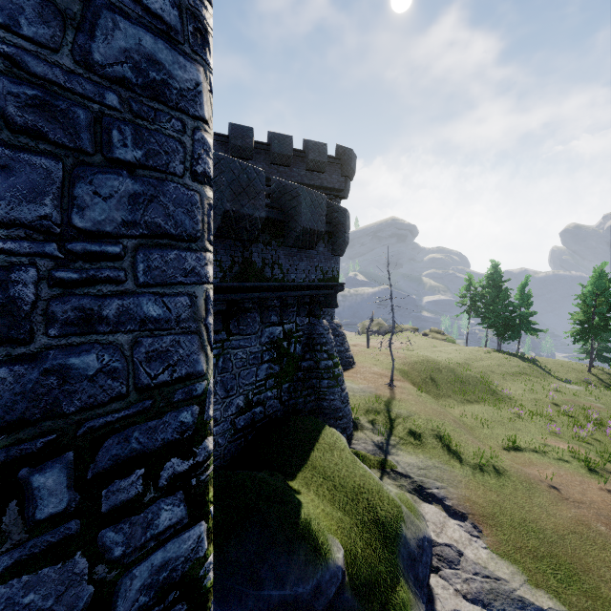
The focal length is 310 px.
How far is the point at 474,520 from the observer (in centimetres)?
958

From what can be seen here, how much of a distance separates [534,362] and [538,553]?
31904mm

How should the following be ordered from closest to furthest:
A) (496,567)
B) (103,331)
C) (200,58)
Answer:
(103,331), (200,58), (496,567)

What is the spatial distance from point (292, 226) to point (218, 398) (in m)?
5.85

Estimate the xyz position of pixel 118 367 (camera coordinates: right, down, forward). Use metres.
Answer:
(-1.24, 0.41, 2.02)

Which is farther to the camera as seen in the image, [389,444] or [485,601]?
[389,444]

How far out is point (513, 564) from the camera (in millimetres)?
8398

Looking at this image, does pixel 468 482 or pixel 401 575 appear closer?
pixel 401 575

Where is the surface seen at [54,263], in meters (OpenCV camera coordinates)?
(-1.40, -0.24, 1.71)

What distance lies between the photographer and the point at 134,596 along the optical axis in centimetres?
225

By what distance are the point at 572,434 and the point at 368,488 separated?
1496 centimetres

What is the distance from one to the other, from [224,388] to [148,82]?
8521 mm

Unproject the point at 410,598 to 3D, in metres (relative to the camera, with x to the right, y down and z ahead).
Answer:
(2.37, 6.58, 6.88)

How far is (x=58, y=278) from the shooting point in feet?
5.66

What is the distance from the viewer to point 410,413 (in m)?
15.5

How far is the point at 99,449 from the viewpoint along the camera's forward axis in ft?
6.48

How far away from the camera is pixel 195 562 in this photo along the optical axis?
2.67 metres

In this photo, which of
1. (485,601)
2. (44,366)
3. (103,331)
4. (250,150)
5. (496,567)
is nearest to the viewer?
(44,366)

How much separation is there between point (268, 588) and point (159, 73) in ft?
28.3

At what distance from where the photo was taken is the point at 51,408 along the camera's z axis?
1753 millimetres

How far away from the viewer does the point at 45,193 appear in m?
1.65

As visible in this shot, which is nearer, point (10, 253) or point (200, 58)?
point (10, 253)

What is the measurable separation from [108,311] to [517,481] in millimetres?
14573
